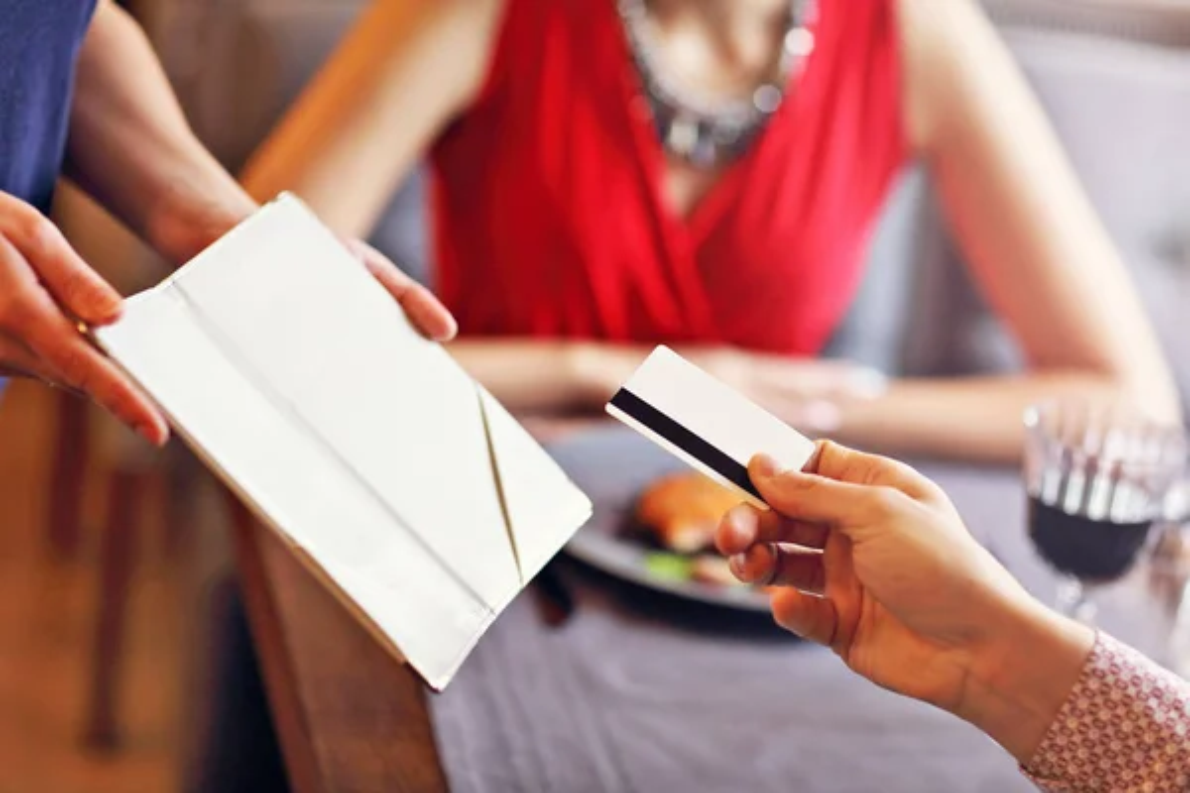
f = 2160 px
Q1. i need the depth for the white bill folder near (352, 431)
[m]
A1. about 1.04 m

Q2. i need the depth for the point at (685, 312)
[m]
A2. about 2.09 m

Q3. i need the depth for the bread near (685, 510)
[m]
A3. about 1.44 m

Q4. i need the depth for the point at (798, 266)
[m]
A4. about 2.11 m

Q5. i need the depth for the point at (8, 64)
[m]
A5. about 1.20 m

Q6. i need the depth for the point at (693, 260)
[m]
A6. about 2.08 m

